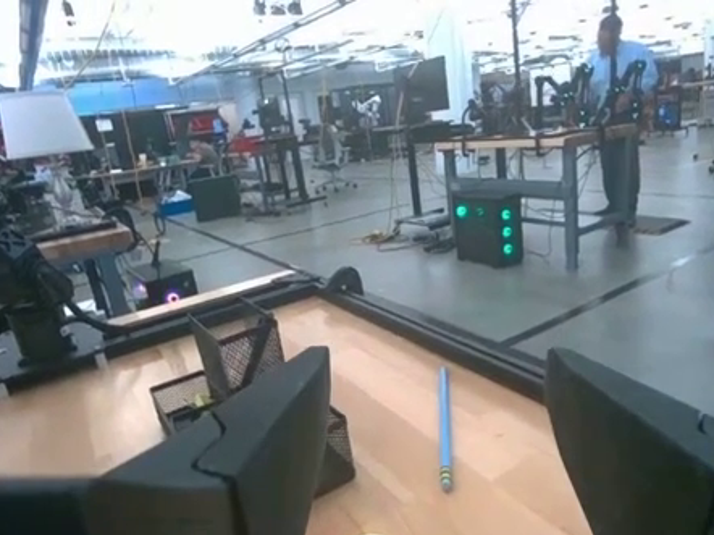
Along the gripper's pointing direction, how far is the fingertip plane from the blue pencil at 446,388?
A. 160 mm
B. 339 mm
B
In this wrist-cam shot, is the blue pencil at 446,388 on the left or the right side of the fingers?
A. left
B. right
B
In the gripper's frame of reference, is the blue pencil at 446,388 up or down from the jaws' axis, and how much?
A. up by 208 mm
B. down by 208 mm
B
